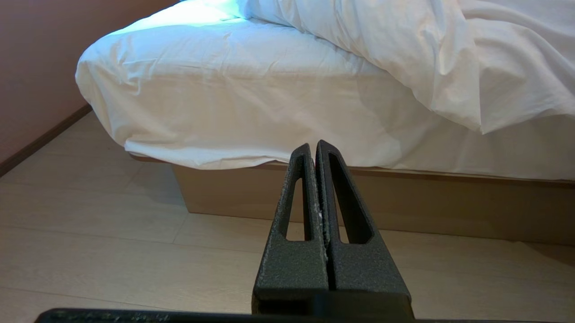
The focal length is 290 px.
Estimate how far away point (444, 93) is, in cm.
49.1
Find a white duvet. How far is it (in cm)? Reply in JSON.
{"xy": [466, 50], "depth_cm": 47.5}
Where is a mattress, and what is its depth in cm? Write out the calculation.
Position in the image: (212, 89)
Endpoints: (82, 55), (557, 179)
Apparent size = √((557 − 82)² + (179 − 55)²) = 491 px
Actual size ≈ 111.1 cm
Depth = focal length × actual size ÷ apparent size = 290 × 111.1 ÷ 491 = 65.6 cm
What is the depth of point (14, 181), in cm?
117.6
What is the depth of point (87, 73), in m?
0.69
